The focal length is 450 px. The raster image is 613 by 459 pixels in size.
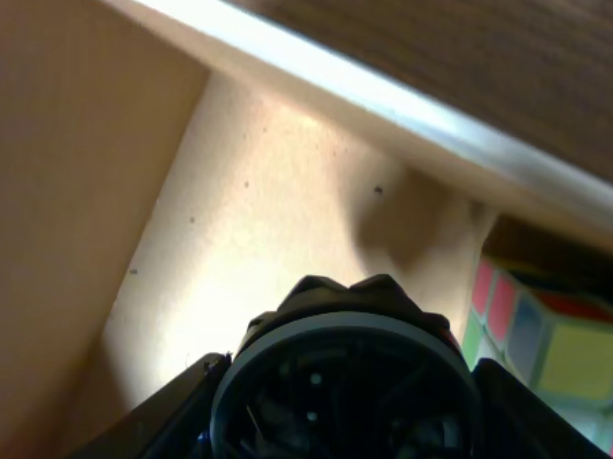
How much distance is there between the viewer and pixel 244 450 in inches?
3.12

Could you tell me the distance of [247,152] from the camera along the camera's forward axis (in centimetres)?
15.2

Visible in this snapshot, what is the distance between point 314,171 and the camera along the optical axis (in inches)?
5.90

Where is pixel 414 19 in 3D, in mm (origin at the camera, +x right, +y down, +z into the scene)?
(35, -68, 140)

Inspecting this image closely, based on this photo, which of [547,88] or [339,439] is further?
[547,88]

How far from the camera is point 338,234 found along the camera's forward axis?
0.151m

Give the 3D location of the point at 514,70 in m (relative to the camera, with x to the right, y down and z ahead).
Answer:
(0.067, -0.051, 0.137)

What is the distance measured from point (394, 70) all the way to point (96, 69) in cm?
8.8

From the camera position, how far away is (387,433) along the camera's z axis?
0.249 feet

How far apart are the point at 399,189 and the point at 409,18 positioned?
0.181ft

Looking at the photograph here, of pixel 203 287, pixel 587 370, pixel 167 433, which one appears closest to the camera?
pixel 167 433

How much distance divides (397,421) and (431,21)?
4.77 inches

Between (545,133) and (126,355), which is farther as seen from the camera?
(126,355)

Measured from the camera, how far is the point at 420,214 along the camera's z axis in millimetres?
146

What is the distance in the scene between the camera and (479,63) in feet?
0.455

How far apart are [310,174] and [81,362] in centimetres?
10.5

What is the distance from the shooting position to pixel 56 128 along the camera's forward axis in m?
0.096

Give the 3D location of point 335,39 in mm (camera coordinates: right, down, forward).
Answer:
(10, -62, 145)

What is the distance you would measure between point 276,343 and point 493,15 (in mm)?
124

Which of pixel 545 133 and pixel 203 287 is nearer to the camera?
pixel 545 133

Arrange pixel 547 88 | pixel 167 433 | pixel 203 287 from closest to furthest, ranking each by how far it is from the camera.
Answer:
pixel 167 433 < pixel 547 88 < pixel 203 287

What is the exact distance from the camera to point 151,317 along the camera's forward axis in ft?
0.541

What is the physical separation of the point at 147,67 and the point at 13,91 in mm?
40
